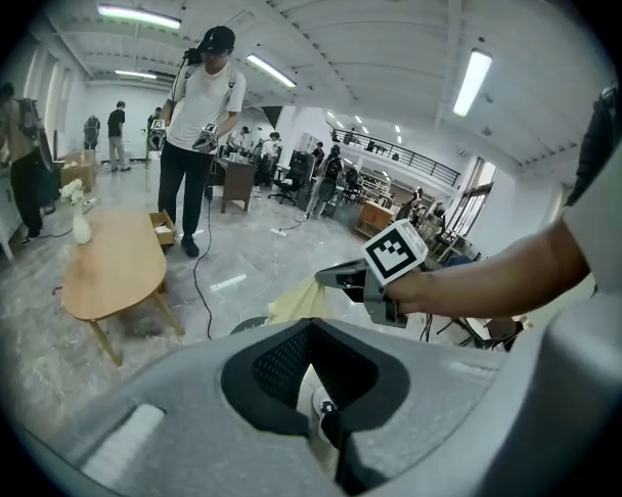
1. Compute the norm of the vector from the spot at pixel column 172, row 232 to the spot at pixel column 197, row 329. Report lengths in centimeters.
It's about 62.2 cm.
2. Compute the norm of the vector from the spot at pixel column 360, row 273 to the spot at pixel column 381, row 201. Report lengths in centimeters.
It's about 499.0 cm.
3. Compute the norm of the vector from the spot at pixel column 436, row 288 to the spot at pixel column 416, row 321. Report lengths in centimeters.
It's about 179.8 cm.
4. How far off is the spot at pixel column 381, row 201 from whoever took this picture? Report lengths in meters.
About 4.503 m.
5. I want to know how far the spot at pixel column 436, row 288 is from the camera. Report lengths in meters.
The spot at pixel column 436, row 288 sits about 0.184 m away.
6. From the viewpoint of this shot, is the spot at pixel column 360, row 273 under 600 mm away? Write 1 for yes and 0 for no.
1
